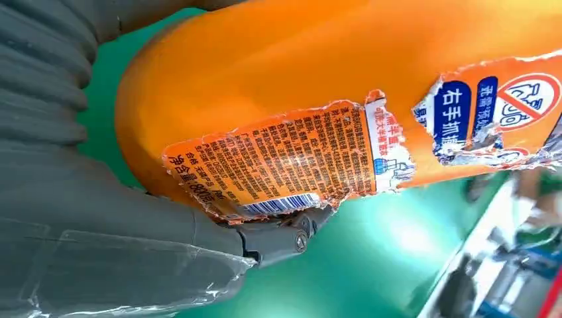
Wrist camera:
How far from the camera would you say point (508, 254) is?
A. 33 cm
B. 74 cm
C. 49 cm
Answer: B. 74 cm
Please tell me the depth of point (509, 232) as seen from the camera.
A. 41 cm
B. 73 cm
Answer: B. 73 cm
